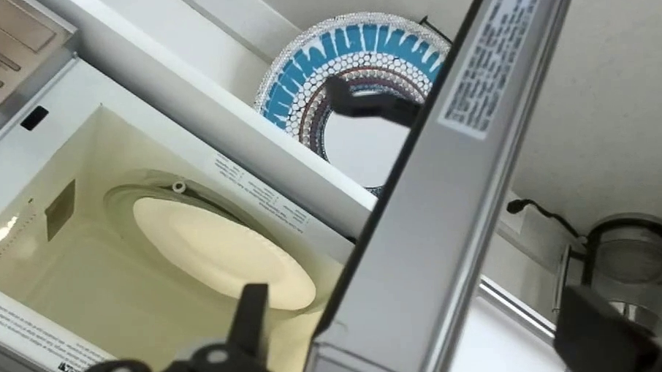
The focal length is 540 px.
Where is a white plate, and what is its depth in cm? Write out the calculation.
Location: (218, 248)
Opposite edges: (132, 209), (312, 299)
Size in pixels = √((312 − 132)² + (299 − 209)²) = 201 px
Physical size ≈ 22.8 cm
Distance from the camera = focal length × physical size ÷ size in pixels = 540 × 22.8 ÷ 201 = 61.3 cm
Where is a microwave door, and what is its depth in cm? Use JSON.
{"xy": [410, 263], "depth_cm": 14.6}
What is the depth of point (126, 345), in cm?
75.9
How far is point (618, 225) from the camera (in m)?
1.088
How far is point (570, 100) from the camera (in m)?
0.936
